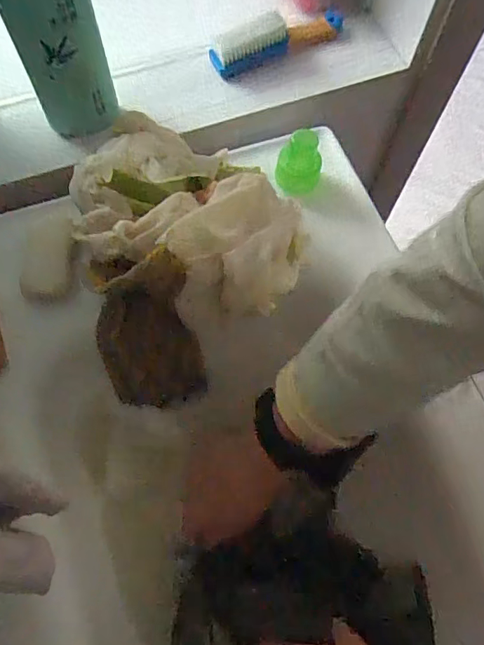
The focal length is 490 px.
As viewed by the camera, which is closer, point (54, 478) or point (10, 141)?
point (54, 478)

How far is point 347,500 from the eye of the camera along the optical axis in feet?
1.525

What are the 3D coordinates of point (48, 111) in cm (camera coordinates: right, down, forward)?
(-18.8, -20.4, 48.3)

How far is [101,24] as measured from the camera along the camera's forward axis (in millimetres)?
534

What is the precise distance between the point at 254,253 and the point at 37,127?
0.288m

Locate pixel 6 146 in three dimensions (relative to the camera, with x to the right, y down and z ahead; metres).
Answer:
(-0.245, -0.182, 0.517)

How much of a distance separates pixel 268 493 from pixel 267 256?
0.233 m

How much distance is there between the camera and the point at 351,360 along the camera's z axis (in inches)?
12.43

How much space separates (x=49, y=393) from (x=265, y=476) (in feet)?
0.728

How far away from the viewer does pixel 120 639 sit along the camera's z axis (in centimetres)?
41.7

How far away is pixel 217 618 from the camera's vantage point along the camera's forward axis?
1.424 feet

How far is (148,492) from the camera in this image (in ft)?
1.557

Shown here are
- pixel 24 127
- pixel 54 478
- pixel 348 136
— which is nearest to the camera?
pixel 54 478

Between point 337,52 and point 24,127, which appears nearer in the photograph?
point 24,127

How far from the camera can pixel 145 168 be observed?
0.416m

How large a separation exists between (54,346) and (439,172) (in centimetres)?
165.0

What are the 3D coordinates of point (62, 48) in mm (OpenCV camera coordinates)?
(-151, -230, 421)

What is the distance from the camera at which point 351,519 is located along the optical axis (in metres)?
0.462

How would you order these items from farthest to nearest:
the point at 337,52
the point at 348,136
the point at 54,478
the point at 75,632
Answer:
the point at 348,136
the point at 337,52
the point at 54,478
the point at 75,632

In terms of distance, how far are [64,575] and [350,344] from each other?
324 mm

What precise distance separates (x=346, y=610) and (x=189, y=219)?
1.191 ft

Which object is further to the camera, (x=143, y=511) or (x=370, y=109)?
(x=370, y=109)

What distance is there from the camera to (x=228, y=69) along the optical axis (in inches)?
21.17
